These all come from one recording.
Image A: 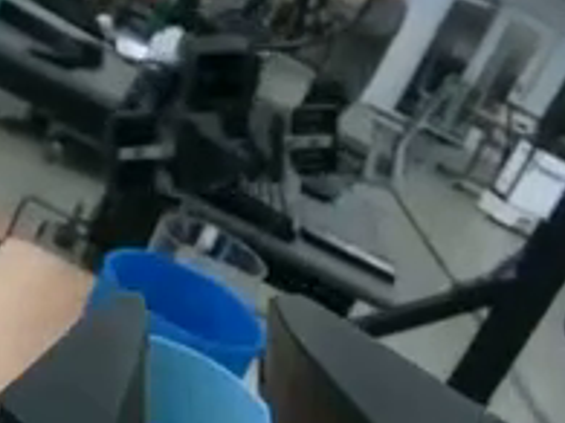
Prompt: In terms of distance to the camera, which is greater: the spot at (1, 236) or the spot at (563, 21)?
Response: Probably the spot at (563, 21).

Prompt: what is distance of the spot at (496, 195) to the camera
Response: 529 cm from the camera.

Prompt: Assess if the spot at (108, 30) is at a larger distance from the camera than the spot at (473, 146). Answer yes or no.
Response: no

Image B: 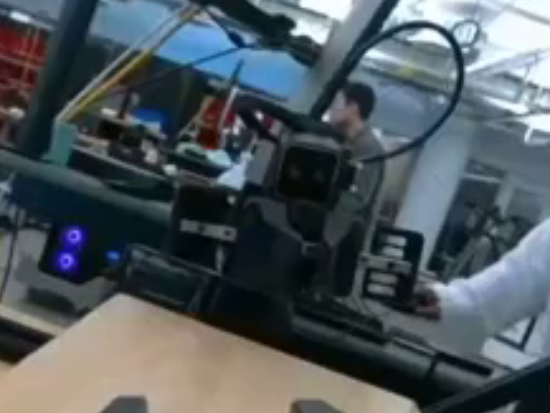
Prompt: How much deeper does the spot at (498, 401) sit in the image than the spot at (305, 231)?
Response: 29 cm more distance.

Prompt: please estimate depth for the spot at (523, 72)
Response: About 496 cm.

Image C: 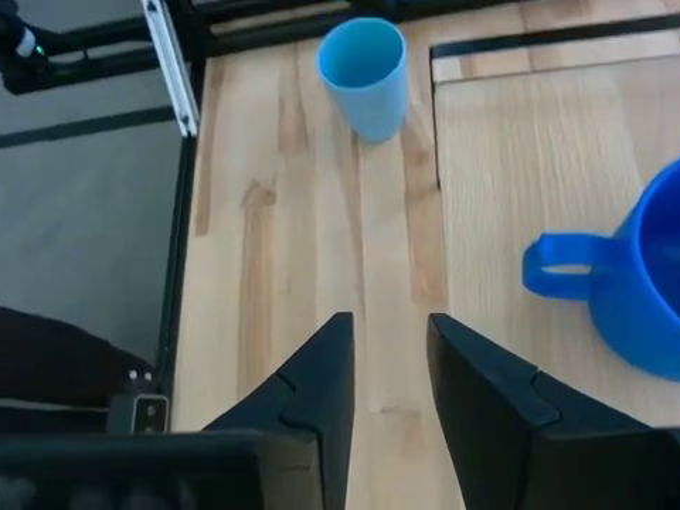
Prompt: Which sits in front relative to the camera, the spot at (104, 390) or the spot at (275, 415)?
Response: The spot at (275, 415), it seems.

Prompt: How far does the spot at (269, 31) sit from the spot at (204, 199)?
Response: approx 22 cm

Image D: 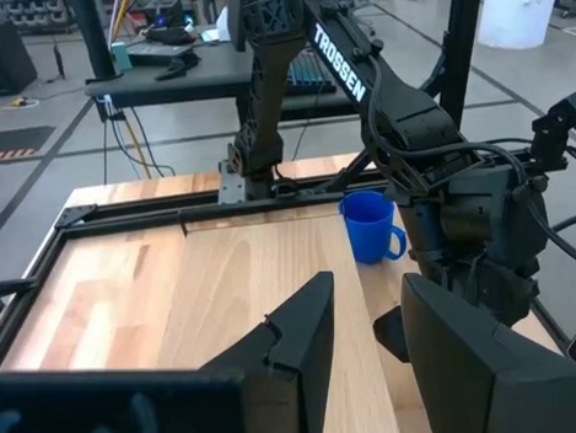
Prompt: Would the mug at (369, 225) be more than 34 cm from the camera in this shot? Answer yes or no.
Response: yes

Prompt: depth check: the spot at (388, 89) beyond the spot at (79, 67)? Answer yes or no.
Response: no

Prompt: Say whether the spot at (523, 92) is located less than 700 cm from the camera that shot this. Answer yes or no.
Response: yes

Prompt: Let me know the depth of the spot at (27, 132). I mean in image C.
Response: Estimated at 187 cm.

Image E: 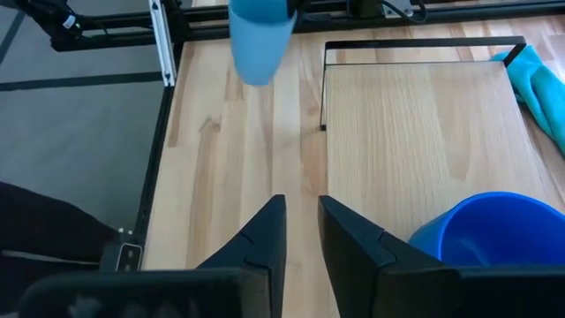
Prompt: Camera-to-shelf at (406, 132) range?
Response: Roughly 30 cm from the viewpoint.

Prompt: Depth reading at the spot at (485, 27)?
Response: The spot at (485, 27) sits about 52 cm away.

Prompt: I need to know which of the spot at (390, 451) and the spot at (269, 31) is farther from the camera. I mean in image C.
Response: I think the spot at (269, 31).

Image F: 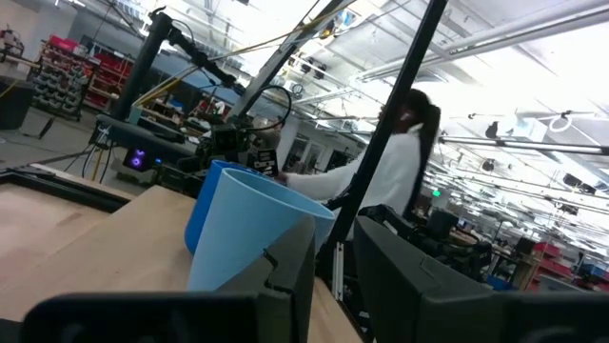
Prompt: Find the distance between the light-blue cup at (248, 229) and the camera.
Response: Somewhere near 15 cm.

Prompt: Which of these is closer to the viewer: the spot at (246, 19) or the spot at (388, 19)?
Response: The spot at (388, 19) sits closer.

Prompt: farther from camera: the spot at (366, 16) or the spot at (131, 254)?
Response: My answer is the spot at (366, 16).

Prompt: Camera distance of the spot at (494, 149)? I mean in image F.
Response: About 458 cm.

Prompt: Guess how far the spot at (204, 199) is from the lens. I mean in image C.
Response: Maybe 51 cm.

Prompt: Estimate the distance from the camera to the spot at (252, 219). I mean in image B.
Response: Depth: 60 cm.

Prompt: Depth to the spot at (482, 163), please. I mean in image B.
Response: Around 487 cm.

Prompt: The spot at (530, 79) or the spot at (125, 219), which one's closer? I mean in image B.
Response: the spot at (125, 219)

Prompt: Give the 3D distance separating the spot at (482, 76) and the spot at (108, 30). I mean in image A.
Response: Roughly 399 cm.

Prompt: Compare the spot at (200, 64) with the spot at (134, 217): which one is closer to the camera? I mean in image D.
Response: Should be the spot at (134, 217).

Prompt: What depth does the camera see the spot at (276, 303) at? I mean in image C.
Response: Roughly 45 cm from the viewpoint.

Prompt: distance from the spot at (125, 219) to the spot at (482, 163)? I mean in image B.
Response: Approximately 388 cm.

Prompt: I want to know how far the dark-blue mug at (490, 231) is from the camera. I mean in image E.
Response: It's 21 cm away.

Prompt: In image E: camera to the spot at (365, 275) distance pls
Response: It's 7 cm away.

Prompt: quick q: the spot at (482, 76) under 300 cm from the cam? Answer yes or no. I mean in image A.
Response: no

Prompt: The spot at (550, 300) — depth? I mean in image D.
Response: Depth: 147 cm.

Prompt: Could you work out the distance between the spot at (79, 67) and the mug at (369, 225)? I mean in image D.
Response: Roughly 473 cm in a straight line.

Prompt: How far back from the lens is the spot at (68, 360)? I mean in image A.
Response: Approximately 8 cm.

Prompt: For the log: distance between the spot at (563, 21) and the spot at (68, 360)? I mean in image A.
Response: 543 cm or so.

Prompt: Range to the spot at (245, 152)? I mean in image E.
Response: The spot at (245, 152) sits about 47 cm away.

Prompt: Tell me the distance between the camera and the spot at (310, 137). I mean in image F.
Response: Approximately 493 cm.

